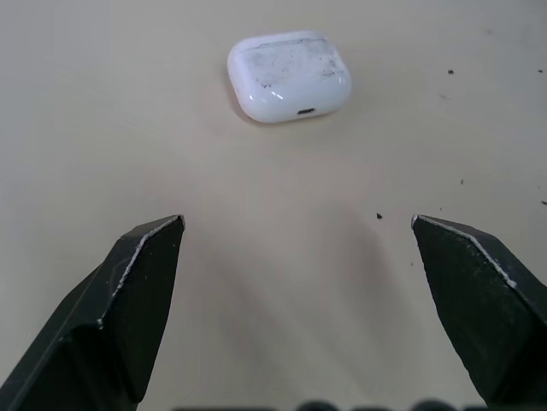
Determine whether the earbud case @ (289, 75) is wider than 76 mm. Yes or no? no
